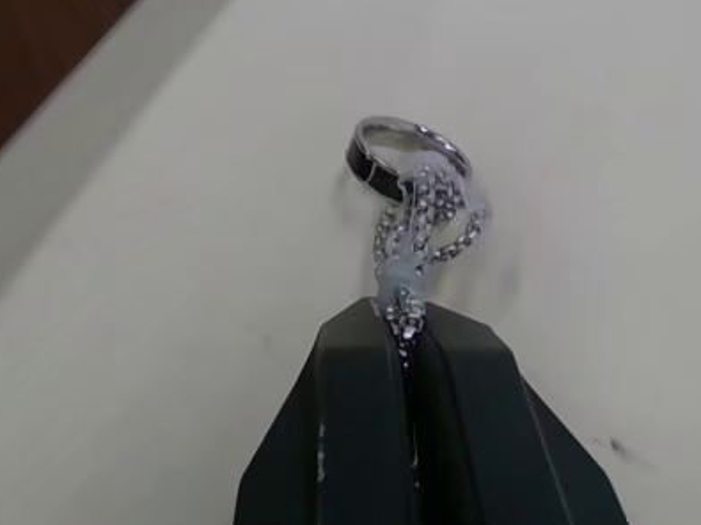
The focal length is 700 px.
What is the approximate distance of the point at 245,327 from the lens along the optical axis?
107 millimetres

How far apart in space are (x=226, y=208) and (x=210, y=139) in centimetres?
1.9

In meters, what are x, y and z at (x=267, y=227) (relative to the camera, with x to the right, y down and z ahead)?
(-0.014, -0.006, 0.119)

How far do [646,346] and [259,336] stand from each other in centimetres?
5.9

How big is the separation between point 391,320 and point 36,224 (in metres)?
0.068

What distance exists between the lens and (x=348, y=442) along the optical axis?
0.065m

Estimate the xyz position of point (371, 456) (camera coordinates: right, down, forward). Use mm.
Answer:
(2, 18, 64)

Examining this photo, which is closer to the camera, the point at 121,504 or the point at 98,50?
the point at 121,504

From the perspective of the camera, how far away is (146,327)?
0.107 meters

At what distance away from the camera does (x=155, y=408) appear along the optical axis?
0.323 ft

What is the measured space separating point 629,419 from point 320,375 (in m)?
0.049

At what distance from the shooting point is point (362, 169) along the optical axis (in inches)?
4.85

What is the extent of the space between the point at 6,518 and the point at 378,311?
0.056 metres

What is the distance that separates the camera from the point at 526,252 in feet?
0.373

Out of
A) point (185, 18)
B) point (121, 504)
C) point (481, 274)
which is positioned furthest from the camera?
point (185, 18)

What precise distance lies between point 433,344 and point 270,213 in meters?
0.049

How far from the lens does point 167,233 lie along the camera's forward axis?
0.119m

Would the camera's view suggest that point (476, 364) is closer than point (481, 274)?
Yes

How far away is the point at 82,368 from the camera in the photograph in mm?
103

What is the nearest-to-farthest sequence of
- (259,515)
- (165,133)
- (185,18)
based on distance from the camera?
(259,515) → (165,133) → (185,18)

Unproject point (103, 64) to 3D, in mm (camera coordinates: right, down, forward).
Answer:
(-55, -44, 151)

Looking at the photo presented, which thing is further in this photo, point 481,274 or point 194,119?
point 194,119

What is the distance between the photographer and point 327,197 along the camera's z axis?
12.2 cm
